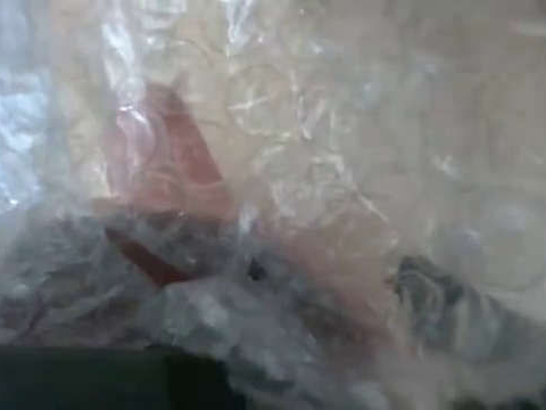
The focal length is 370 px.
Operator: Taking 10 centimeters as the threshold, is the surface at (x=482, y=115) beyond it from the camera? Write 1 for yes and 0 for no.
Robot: 1
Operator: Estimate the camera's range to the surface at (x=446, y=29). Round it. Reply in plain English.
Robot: That's 15 centimeters.
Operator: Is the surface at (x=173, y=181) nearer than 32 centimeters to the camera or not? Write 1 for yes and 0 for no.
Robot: 1
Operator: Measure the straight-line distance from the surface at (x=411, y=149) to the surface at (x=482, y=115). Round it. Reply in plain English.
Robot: It comes to 3 centimeters.
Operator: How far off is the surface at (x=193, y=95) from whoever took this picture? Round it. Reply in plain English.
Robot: 16 centimeters or so.
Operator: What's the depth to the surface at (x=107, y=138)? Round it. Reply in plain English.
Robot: About 17 centimeters.
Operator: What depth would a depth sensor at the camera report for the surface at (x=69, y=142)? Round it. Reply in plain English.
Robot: 17 centimeters, roughly.
